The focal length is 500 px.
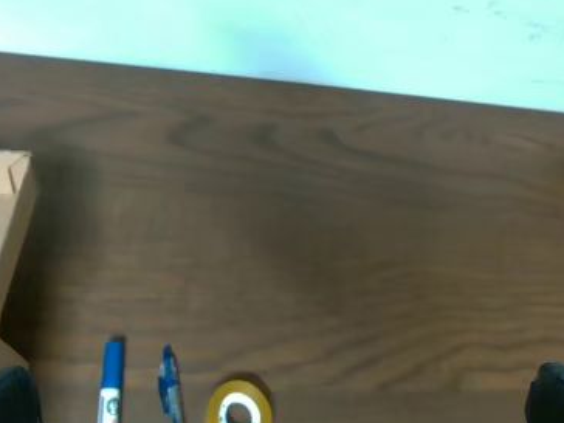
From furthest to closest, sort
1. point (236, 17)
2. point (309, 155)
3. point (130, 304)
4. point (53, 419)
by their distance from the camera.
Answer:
point (309, 155) → point (236, 17) → point (130, 304) → point (53, 419)

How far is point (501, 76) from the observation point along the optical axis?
60.5 centimetres

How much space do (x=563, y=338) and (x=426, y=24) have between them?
35.5 centimetres

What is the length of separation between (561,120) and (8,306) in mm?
675

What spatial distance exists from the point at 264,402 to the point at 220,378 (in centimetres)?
4.4

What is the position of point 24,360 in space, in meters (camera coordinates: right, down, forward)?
(-0.207, 0.120, 0.398)

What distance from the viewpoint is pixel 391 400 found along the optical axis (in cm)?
44.6

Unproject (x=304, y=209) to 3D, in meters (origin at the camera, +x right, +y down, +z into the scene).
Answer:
(0.023, -0.002, 0.523)

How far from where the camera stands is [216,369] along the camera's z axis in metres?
0.432

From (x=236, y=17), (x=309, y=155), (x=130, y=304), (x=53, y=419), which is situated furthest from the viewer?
(x=309, y=155)

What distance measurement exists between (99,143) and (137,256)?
5.25 inches

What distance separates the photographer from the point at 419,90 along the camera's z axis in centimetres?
62.4

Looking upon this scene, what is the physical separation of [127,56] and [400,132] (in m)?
0.324

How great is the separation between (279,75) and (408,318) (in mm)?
313

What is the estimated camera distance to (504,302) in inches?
20.28

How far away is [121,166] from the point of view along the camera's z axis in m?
0.509

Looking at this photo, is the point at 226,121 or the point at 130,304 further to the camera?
the point at 226,121

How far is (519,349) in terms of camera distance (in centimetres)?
49.3

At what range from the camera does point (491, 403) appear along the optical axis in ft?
1.515

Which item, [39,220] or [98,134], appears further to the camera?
[98,134]

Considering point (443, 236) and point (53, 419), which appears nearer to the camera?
point (53, 419)

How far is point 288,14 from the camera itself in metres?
0.520

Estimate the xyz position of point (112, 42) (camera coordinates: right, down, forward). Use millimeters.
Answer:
(-183, -183, 545)
